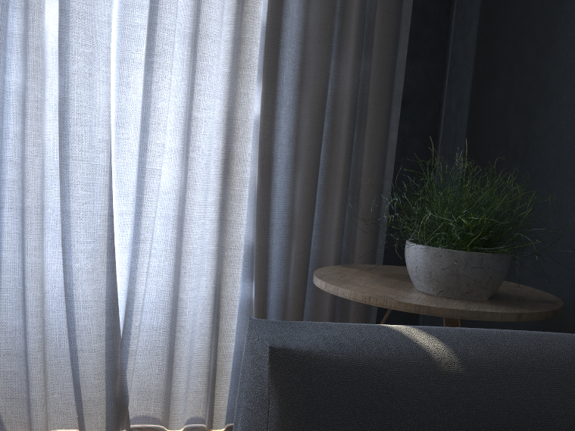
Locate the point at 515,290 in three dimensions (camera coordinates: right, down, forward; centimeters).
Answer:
(57, 19, 164)

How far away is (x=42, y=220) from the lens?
1.97 m

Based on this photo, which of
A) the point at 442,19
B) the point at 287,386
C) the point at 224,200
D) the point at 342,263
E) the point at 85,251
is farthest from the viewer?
the point at 442,19

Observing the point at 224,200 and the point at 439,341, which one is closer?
the point at 439,341

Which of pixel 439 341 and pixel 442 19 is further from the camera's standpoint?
pixel 442 19

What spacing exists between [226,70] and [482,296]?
1.10 meters

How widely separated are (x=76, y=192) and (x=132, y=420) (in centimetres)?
74

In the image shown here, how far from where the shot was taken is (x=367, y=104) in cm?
222

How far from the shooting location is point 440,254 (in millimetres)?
1412

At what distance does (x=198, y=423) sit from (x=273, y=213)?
72cm

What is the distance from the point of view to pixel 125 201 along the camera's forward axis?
2.07m

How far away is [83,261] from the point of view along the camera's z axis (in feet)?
6.48

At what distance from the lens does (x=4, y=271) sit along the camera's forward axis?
1.97 meters

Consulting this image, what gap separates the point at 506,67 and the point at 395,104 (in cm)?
38

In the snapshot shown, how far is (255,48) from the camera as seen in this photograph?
81.7 inches

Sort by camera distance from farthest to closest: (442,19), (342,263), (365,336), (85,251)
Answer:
(442,19) → (342,263) → (85,251) → (365,336)

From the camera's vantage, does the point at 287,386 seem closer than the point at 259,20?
Yes

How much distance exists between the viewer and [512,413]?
1052 mm

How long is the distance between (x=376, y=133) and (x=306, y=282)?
0.54m

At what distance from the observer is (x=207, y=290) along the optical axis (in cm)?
216

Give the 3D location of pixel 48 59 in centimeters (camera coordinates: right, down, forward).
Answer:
(-68, -45, 197)

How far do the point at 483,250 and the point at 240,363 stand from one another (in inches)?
40.7

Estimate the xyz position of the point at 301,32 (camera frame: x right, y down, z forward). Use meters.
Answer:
(0.05, -0.58, 2.15)
